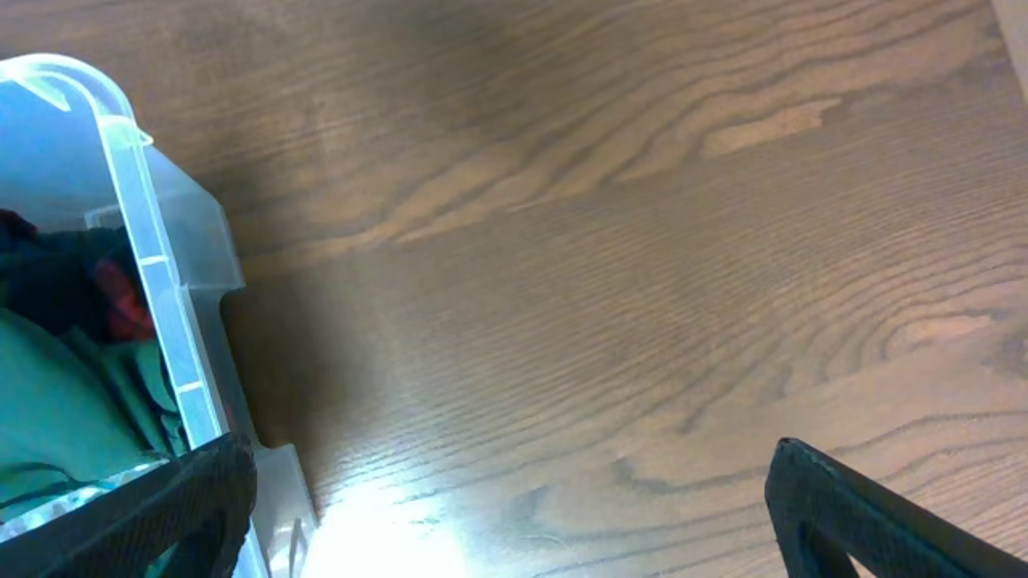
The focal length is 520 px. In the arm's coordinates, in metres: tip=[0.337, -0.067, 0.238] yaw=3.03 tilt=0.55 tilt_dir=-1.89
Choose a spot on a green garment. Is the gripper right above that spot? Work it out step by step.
Green garment: at (87, 402)
Where the gripper would land: (463, 379)
Offset right in the image ≈ -0.139 m
Offset up in the image ≈ 0.003 m
Image right, in the arm's axes = (cos(yaw), sin(yaw)) = (cos(3.03), sin(3.03)) = (-0.994, 0.111)
Image up, in the arm's axes = (-sin(yaw), cos(yaw)) = (-0.111, -0.994)
Move = offset right * image right + offset up * image up = -0.139 * (-0.994, 0.111) + 0.003 * (-0.111, -0.994) = (0.138, -0.018) m
New position = tip + move = (0.337, -0.067) + (0.138, -0.018) = (0.475, -0.085) m
Distance to move = sqrt(0.138^2 + (-0.018)^2) = 0.139 m
Lined up (within 0.02 m)? 0.139 >= 0.02, so no
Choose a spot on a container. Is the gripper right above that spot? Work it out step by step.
Container: at (87, 175)
Where the gripper would land: (463, 379)
Offset right in the image ≈ -0.194 m
Offset up in the image ≈ 0.107 m
Image right, in the arm's axes = (cos(yaw), sin(yaw)) = (cos(3.03), sin(3.03)) = (-0.994, 0.111)
Image up, in the arm's axes = (-sin(yaw), cos(yaw)) = (-0.111, -0.994)
Move = offset right * image right + offset up * image up = -0.194 * (-0.994, 0.111) + 0.107 * (-0.111, -0.994) = (0.181, -0.128) m
New position = tip + move = (0.337, -0.067) + (0.181, -0.128) = (0.518, -0.195) m
Distance to move = sqrt(0.181^2 + (-0.128)^2) = 0.222 m
Lined up (within 0.02 m)? 0.222 >= 0.02, so no
